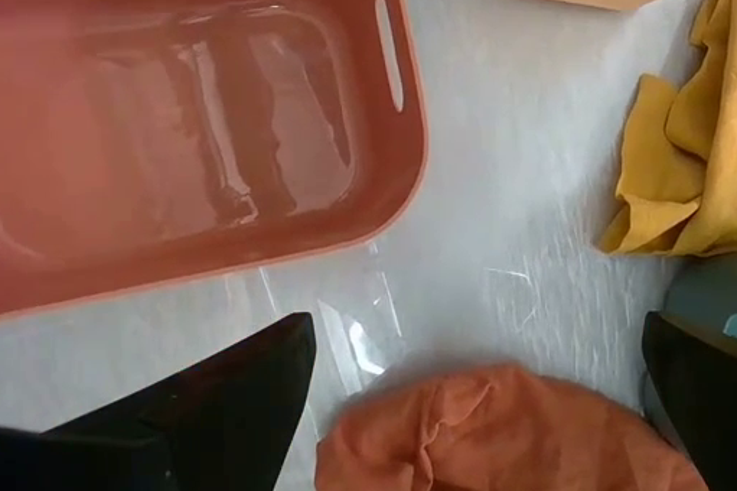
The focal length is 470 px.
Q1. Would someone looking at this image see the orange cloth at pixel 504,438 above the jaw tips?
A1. no

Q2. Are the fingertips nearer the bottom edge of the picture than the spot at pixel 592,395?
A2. no

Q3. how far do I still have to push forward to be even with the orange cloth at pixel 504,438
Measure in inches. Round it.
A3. roughly 7 inches

